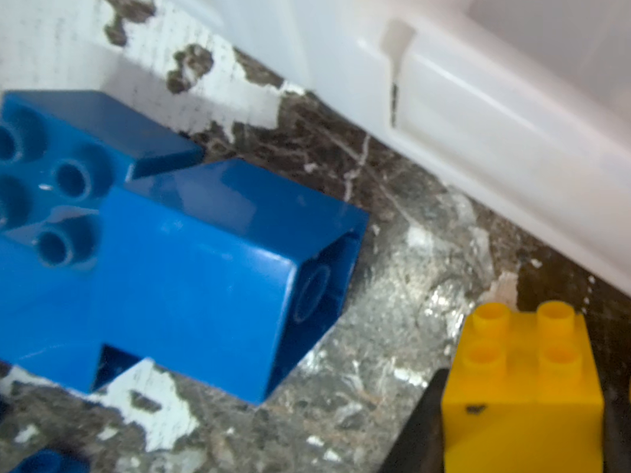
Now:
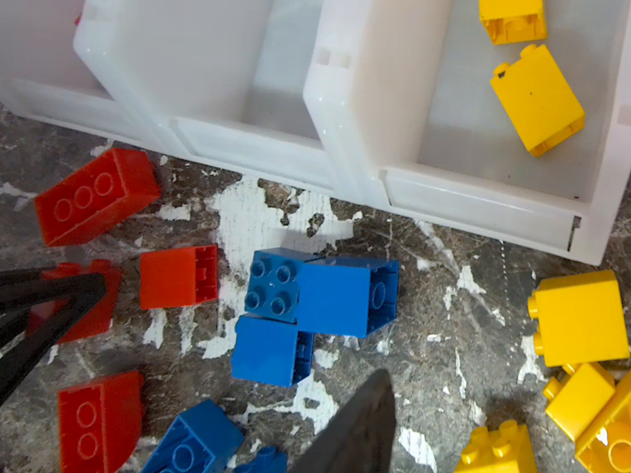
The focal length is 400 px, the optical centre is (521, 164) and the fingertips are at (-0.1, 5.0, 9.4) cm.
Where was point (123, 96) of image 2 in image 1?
out of view
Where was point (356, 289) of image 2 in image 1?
[261, 305]
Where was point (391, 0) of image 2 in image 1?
out of view
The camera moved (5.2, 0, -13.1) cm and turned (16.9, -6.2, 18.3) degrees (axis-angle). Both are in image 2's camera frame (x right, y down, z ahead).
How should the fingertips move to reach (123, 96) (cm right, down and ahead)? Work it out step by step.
Match in image 1: out of view, so can't triangulate
Estimated depth ≈ 19.5 cm
Right of the camera ≈ -19.6 cm
Down from the camera ≈ -3.1 cm
Offset = (right, down, depth) - fingertips = (-19.6, -3.1, 19.5) - (-0.1, 5.0, 9.4) = (-19.5, -8.1, 10.1) cm
Between the fingers? no
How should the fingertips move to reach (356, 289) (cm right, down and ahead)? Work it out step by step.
Match in image 1: (261, 305)
Lens distortion: small
With the camera's turn undone = (261, 305) rotated by (-16.9, 6.2, -18.3) degrees = (358, 526)
Parallax in y = 526 - 289 = 237 px
Pixels from centre = 526 - 164 = 362 px
Depth = (focal length · move down - pixels from centre · move ahead) / parallax = (400 · 0 - 362 · (-13.1)) / 237 = (0 - (-4742.2)) / 237 = 4742.2 / 237 = 20.0 cm
Right of the camera ≈ -8.2 cm
Down from the camera ≈ 5.9 cm
Offset = (right, down, depth) - fingertips = (-8.2, 5.9, 20.0) - (-0.1, 5.0, 9.4) = (-8.1, 0.9, 10.6) cm
Between the fingers? no
